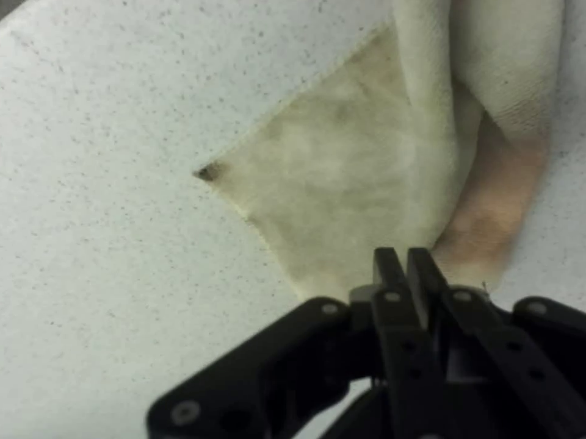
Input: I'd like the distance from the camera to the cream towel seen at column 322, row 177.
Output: 10.2 in.
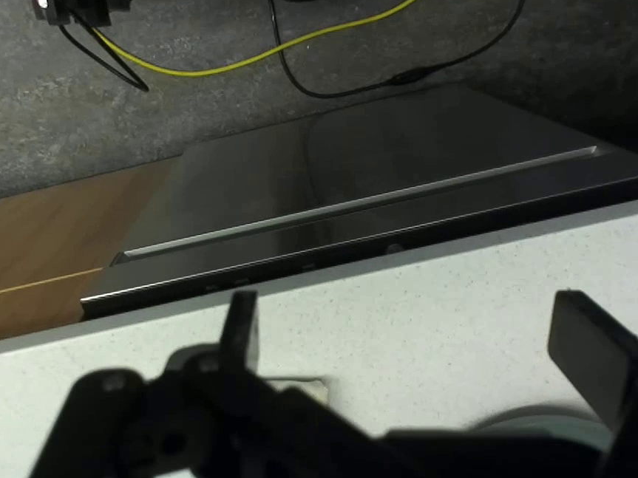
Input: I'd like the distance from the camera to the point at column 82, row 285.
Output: 24.8 in.
